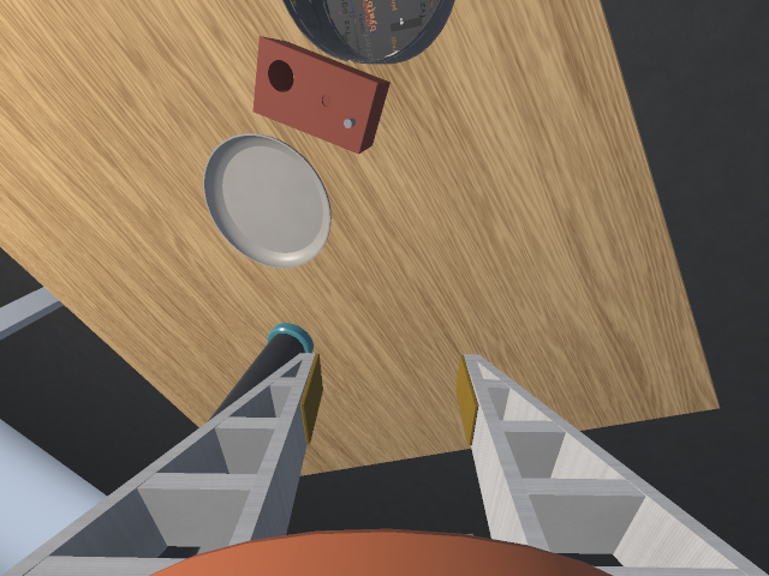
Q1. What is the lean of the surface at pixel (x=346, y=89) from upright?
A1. around 90 deg

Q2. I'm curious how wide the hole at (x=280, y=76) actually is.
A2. around 31 millimetres

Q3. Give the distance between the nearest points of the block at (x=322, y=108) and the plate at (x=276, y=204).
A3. around 33 millimetres

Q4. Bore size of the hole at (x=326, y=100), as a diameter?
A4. around 12 millimetres

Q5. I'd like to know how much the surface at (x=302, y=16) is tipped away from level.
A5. around 90 deg

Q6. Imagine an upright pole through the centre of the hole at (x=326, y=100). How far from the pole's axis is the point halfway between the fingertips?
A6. around 154 millimetres

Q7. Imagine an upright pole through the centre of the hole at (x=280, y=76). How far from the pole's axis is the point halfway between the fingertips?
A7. around 210 millimetres

